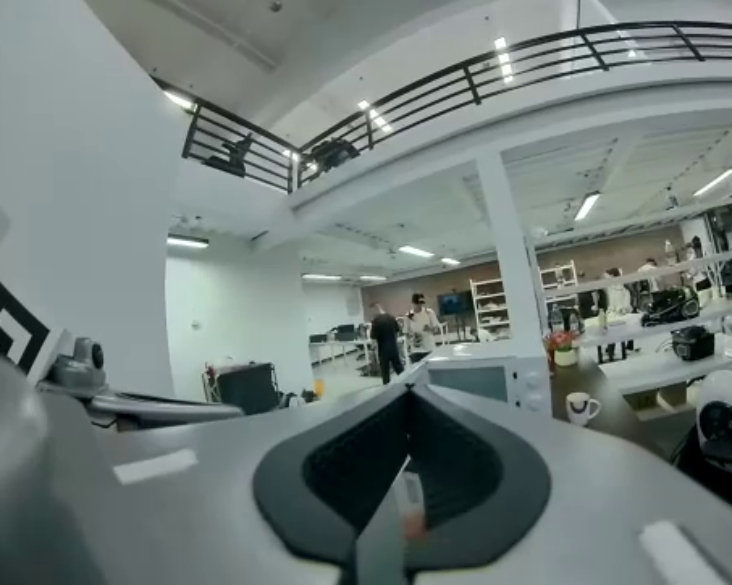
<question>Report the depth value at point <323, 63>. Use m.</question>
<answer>2.775</answer>
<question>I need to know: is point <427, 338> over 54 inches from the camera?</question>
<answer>yep</answer>
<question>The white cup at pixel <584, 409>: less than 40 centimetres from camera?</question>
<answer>nope</answer>
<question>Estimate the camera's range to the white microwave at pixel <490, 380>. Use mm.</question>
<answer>742</answer>
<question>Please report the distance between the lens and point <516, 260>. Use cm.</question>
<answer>148.8</answer>
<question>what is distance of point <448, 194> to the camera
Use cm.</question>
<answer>278.1</answer>
